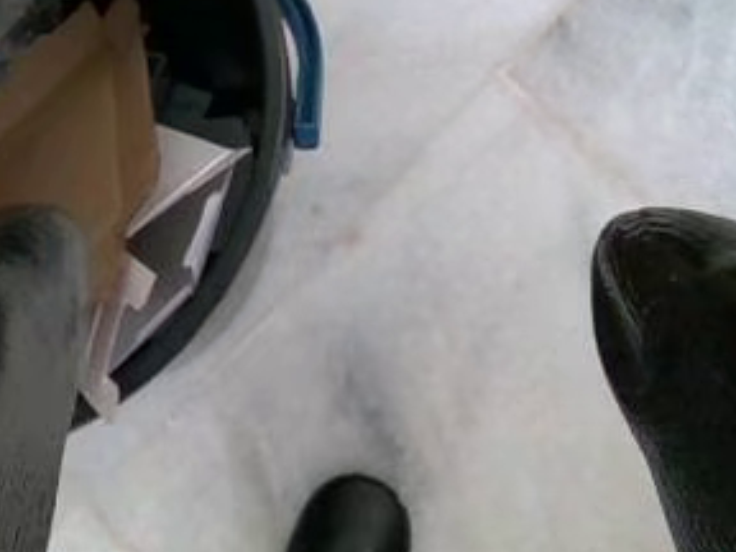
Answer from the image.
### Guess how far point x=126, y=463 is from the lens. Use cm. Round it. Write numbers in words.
sixty-five centimetres

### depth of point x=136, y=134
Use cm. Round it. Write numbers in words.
forty-one centimetres

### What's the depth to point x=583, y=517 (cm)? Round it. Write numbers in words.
sixty-three centimetres

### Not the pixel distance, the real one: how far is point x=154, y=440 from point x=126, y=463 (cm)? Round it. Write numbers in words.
two centimetres

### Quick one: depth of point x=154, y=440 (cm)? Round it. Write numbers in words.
sixty-five centimetres

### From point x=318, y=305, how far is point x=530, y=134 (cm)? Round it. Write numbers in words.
seventeen centimetres

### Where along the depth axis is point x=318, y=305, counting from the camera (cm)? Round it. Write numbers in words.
sixty-five centimetres

